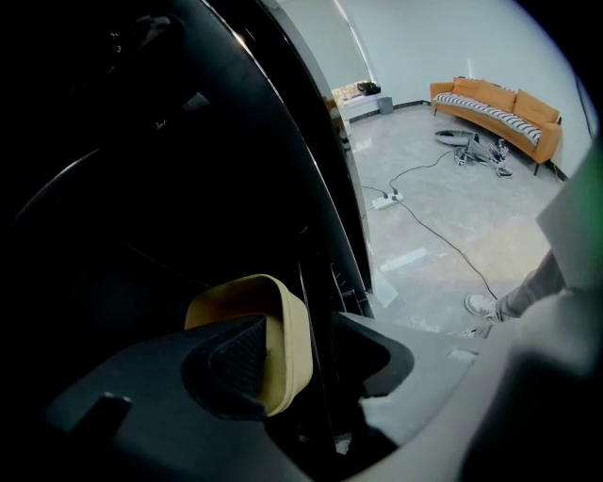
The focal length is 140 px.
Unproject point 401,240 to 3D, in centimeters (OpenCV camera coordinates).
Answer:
(57.9, -1.3, 71.7)

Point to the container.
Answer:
(288, 329)

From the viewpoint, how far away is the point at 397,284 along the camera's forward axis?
0.622m

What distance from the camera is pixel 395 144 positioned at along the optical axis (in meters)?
1.177

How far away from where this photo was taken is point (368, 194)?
1003mm

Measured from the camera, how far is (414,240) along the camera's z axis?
678 millimetres

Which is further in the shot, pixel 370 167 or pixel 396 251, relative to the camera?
pixel 370 167

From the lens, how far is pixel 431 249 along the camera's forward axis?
60.4 cm

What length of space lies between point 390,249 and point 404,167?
0.808m

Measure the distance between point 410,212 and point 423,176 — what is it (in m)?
0.402

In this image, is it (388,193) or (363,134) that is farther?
(363,134)

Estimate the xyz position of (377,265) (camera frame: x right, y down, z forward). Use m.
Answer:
(0.420, 0.128, 0.722)

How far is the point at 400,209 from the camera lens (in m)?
0.808

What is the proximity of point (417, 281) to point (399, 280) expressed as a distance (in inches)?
3.58

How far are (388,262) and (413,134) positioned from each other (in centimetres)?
165.0

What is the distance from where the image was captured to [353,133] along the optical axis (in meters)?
1.708

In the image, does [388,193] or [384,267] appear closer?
[384,267]

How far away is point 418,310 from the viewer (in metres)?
0.512
